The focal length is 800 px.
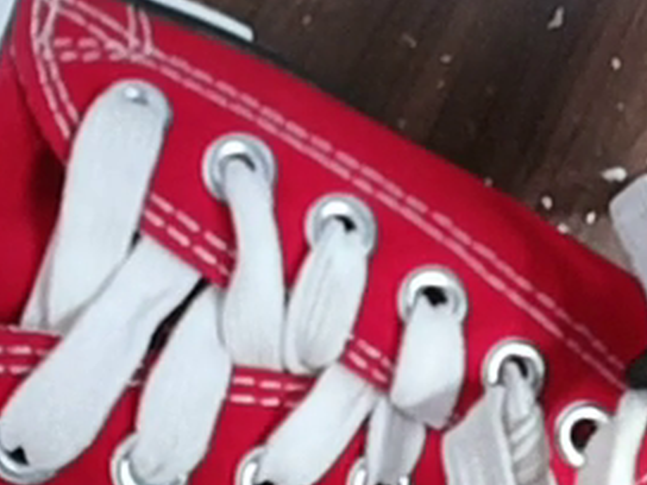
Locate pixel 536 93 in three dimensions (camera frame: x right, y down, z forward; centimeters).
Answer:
(4.9, -3.5, 17.9)

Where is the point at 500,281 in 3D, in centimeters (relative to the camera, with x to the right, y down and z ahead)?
(2.5, 0.6, 11.2)

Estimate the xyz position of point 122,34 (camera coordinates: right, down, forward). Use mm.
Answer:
(-29, -29, 109)

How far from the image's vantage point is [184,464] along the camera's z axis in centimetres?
9.7

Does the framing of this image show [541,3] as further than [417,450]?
Yes

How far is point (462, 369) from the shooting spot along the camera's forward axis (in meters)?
0.107

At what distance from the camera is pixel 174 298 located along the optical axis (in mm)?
104

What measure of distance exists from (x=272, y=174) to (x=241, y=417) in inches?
1.26

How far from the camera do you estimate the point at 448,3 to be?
0.173 meters

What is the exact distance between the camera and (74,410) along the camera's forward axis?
94 mm

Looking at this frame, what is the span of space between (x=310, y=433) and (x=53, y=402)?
33 millimetres

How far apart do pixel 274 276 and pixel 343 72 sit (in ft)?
0.233

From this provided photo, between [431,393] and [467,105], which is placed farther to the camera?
[467,105]

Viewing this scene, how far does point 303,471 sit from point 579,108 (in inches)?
4.75

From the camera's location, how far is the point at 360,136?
0.117 m

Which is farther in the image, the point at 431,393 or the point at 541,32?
the point at 541,32

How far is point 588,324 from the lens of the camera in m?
0.114

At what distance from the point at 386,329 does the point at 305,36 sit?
0.076 meters

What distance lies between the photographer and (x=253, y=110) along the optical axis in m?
0.111

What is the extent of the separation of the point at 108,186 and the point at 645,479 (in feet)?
0.281

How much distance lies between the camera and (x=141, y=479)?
3.79 inches
